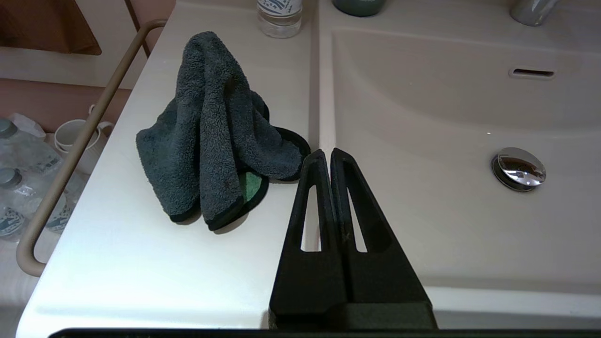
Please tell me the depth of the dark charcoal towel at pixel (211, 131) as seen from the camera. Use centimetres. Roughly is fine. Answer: 23 cm.
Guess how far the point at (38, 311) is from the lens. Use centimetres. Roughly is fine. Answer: 22 cm.
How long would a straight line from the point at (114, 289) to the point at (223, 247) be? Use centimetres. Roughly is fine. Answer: 9 cm.
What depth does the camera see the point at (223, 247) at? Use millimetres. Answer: 264 mm.
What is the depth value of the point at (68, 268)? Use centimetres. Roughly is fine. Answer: 24 cm.
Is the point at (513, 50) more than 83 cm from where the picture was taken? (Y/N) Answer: N.
